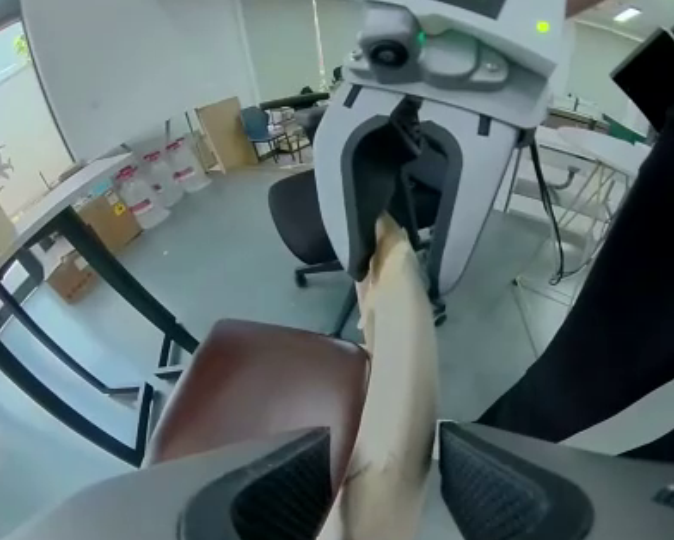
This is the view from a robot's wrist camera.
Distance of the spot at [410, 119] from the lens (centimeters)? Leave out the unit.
14.1
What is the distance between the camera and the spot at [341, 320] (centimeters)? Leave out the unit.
89.0
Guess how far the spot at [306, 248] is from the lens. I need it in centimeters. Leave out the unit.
66.9
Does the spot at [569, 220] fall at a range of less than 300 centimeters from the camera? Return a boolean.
True
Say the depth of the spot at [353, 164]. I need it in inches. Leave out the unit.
5.4
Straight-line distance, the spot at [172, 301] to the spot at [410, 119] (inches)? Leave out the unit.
60.9
